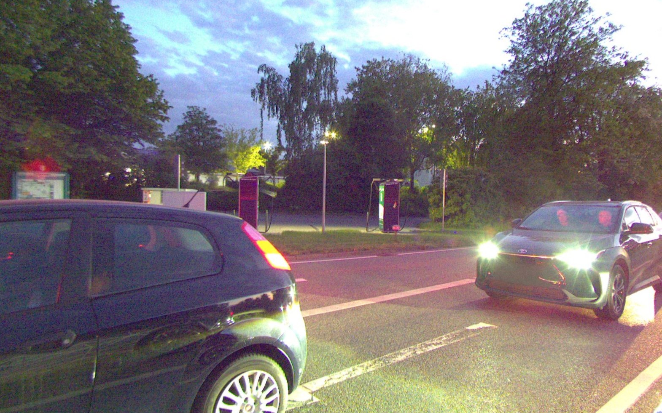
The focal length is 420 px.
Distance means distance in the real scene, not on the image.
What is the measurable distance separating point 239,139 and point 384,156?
38.1 meters

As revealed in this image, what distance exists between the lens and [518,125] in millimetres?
37567

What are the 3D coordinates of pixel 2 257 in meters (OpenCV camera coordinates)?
(-1.62, 0.24, 2.07)

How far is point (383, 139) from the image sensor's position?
36.3m

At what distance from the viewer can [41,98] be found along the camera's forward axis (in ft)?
67.8

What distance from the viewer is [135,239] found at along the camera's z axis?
230cm

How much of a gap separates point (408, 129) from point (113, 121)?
27.8 metres

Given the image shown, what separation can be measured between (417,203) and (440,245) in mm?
27881

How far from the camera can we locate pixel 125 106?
19835 millimetres

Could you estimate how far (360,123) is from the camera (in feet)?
122

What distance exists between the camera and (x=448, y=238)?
17102 millimetres

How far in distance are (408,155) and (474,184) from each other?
1280cm

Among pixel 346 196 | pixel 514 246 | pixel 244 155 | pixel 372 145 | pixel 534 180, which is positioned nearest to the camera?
pixel 514 246

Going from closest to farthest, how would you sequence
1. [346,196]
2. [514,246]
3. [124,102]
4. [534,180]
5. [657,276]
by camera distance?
[514,246], [657,276], [124,102], [534,180], [346,196]

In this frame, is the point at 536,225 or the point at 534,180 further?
the point at 534,180

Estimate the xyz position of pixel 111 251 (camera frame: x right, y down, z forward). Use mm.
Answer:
(-1330, 263, 2544)

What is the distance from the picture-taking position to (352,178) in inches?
1417

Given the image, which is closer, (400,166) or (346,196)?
(346,196)

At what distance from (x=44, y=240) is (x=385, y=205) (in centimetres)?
1668

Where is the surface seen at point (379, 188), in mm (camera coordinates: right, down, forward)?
(2274, -788, 19369)

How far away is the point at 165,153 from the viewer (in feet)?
117

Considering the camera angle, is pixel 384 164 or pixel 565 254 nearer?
pixel 565 254

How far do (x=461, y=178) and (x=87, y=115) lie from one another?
2150 centimetres
